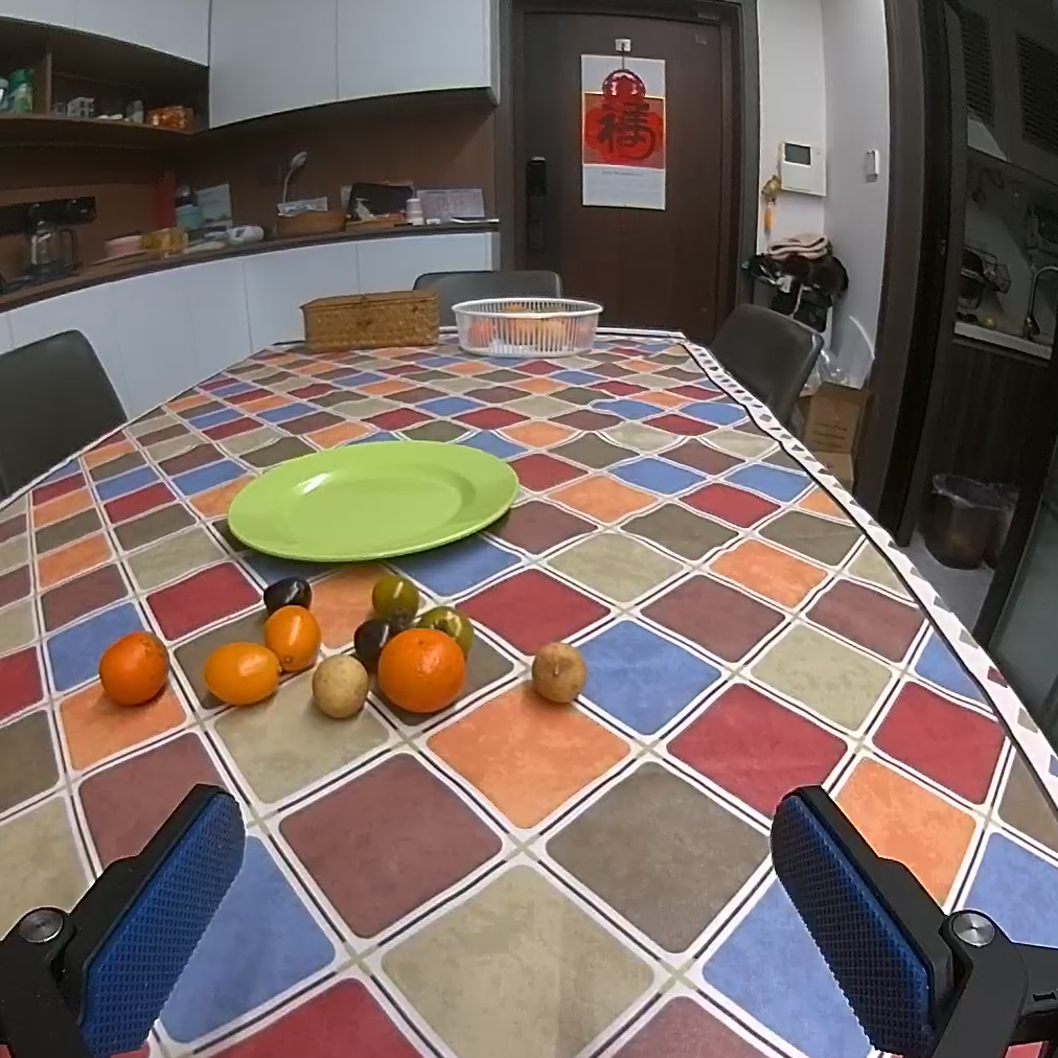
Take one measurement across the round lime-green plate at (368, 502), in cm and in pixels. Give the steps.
True span ≈ 21.9 cm
Edges: (227, 518), (517, 484)
Span in the image = √((517 − 227)² + (518 − 484)²) = 292 px
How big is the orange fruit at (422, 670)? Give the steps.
True span ≈ 4.0 cm
Edges: (376, 670), (464, 670)
Span in the image = 464 − 376 = 88 px
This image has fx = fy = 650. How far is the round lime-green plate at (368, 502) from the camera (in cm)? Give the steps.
Depth = focal length × true span ÷ span in the image = 650 × 21.9 ÷ 292 = 48.7 cm
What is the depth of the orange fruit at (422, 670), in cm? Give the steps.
Depth = focal length × true span ÷ span in the image = 650 × 4.0 ÷ 88 = 29.5 cm
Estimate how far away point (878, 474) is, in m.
1.90
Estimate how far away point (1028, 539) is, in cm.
113.7
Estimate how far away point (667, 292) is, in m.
2.38
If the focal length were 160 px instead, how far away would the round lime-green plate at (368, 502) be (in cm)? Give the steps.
Depth = focal length × true span ÷ span in the image = 160 × 21.9 ÷ 292 = 12.0 cm
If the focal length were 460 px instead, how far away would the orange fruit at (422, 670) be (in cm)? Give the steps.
Depth = focal length × true span ÷ span in the image = 460 × 4.0 ÷ 88 = 20.9 cm
